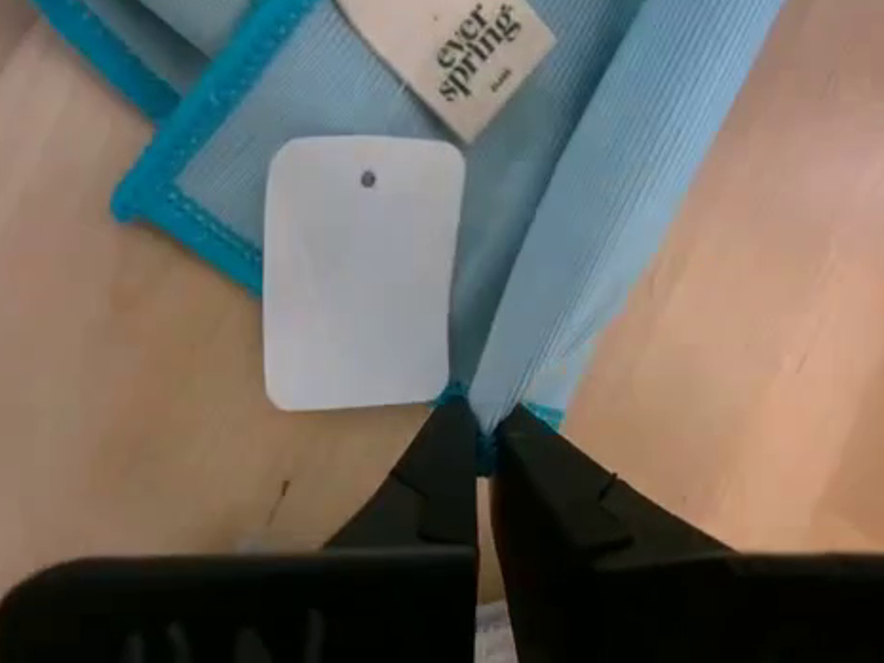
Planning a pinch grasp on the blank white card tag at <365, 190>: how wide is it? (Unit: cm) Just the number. 4
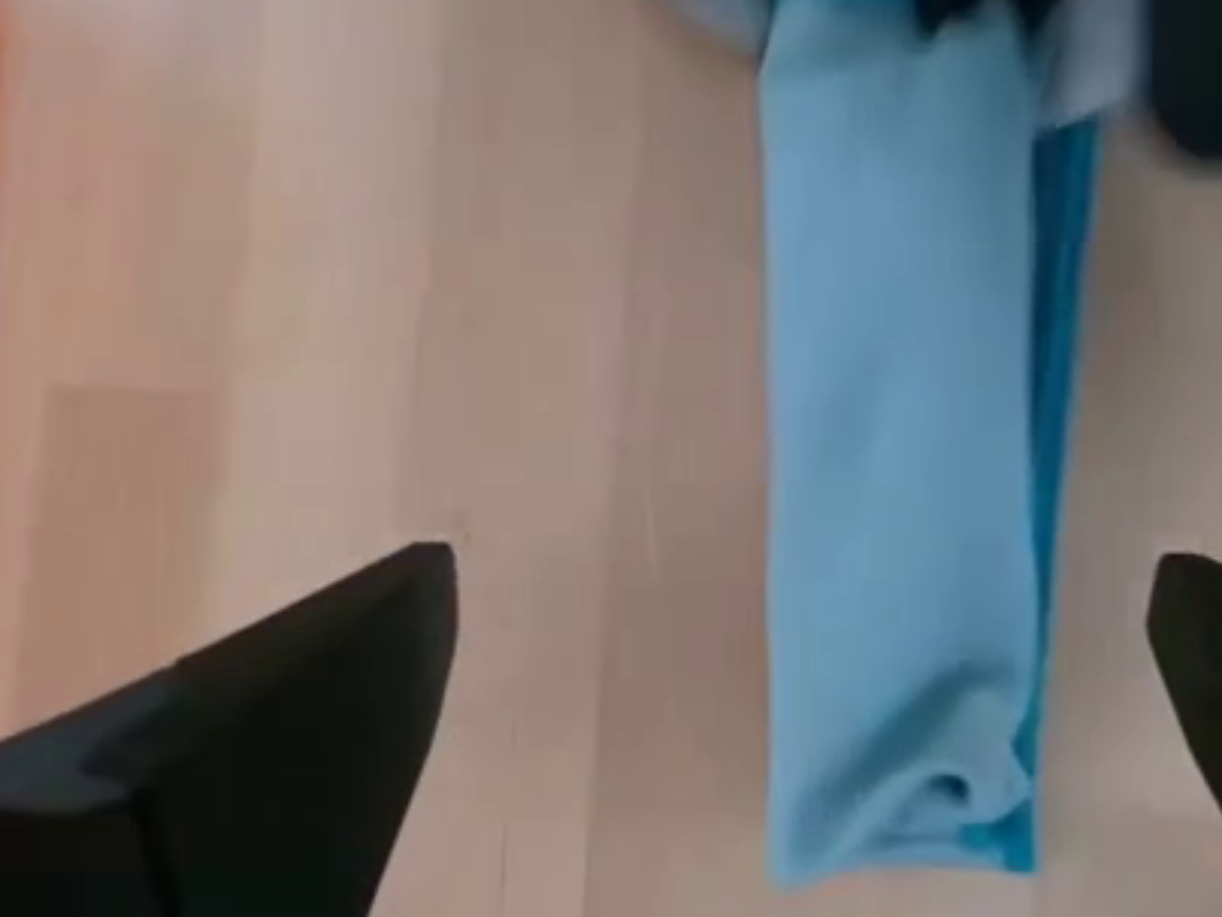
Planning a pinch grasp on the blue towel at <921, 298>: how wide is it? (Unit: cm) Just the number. 6
